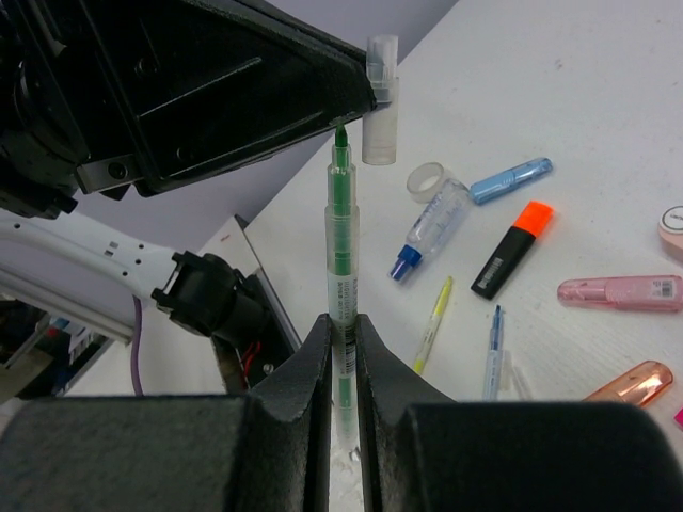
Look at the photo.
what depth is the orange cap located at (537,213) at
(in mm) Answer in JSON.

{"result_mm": 395}

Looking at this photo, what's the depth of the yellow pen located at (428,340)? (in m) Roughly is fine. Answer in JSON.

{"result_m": 0.41}

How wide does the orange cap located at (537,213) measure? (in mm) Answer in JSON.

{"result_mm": 25}

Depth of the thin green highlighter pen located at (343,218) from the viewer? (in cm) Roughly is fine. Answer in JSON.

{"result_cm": 12}

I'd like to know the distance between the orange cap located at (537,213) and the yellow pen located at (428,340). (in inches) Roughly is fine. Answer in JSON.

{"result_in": 6}

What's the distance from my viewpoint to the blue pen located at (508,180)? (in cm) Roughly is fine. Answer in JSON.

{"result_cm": 44}

